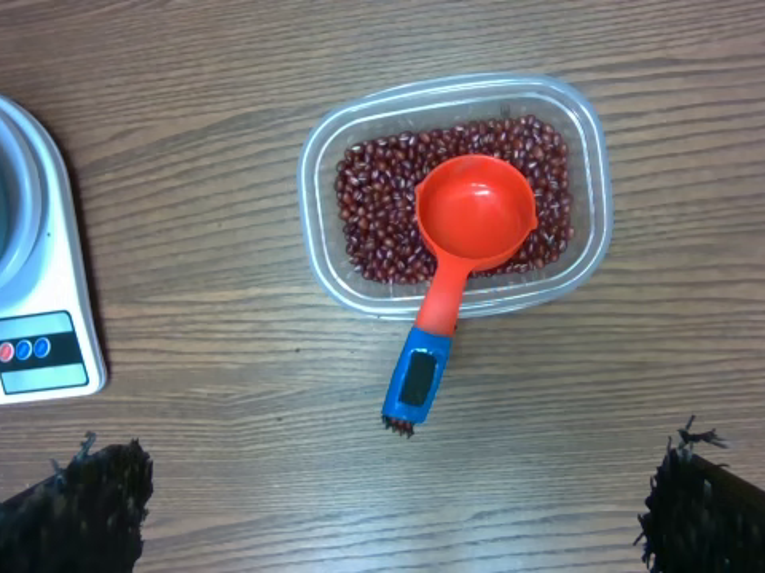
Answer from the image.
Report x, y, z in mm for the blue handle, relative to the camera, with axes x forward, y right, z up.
255, 5, -47

